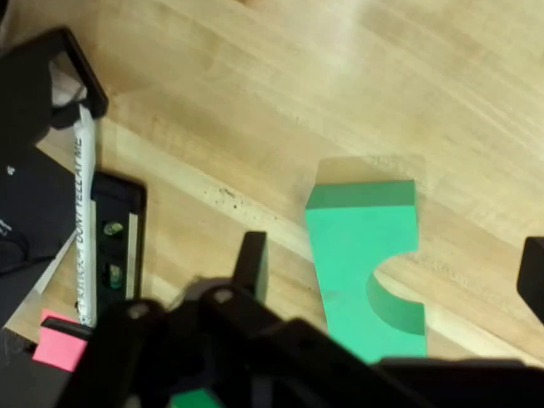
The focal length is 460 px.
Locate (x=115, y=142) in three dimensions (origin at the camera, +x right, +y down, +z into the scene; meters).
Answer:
(-0.123, -0.049, 0.380)

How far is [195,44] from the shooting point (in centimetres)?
31.9

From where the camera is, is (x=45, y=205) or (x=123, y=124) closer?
(x=123, y=124)

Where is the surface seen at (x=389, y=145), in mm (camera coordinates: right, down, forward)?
(81, -41, 315)

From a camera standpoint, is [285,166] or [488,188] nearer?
[488,188]

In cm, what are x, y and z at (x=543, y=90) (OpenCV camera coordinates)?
(16.5, -6.9, 26.9)

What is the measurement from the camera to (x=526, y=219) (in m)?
0.313

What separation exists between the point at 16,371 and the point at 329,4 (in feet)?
6.459

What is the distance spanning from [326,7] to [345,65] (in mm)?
37

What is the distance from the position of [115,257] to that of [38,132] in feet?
0.452

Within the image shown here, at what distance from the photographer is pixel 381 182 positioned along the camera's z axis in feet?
1.081

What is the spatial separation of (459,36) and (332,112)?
0.092 m

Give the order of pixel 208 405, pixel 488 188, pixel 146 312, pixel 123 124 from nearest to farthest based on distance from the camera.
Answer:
pixel 146 312 → pixel 488 188 → pixel 123 124 → pixel 208 405

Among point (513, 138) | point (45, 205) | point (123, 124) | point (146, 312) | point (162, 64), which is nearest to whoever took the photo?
point (146, 312)

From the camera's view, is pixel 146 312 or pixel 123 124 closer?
pixel 146 312

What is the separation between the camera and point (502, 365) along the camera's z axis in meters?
0.092

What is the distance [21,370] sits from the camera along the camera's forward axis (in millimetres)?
1820

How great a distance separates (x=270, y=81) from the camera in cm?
31.7

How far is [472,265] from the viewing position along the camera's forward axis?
1.126 ft

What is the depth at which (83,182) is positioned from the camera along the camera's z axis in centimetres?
38.6

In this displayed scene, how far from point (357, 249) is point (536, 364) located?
19.8 centimetres

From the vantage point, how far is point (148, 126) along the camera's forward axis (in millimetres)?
363

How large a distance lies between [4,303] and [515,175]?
44.6 centimetres
